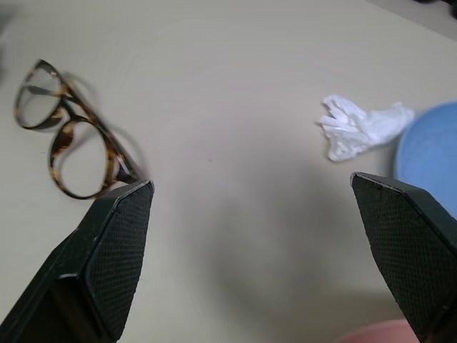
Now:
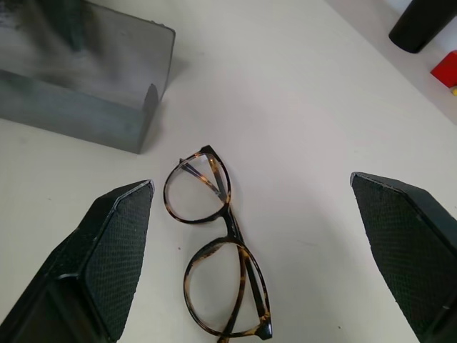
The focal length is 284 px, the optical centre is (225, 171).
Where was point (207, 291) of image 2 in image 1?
[76, 174]
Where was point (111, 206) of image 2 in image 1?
on the gripper
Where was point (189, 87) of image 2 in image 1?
[25, 27]
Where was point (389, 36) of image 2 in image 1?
out of view
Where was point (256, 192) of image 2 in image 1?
[111, 89]
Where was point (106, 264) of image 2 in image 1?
on the gripper
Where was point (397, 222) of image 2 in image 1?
on the gripper
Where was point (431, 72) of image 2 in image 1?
out of view
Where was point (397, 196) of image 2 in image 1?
on the gripper
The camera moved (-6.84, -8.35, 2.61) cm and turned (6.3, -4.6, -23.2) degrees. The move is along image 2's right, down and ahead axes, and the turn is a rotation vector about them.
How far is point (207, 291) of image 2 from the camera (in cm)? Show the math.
In image 1: (76, 174)
Lens distortion: small
Without the rotation = (76, 174) rotated by (-6.3, 4.6, 23.2) degrees = (108, 152)
Shift in y = 152 - 291 = -139 px
Pixels from centre = 152 - 171 = -19 px
Depth = (focal length * move down - pixels from centre * move ahead) / shift = (284 * (-8.35) - (-19) * 2.61) / (-139) = (-2371.4 - (-49.59)) / (-139) = -2321.81 / (-139) = 16.7 cm
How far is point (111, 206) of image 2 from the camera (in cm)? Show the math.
In image 1: it moves with the camera, so can't triangulate
Estimated depth ≈ 7.2 cm
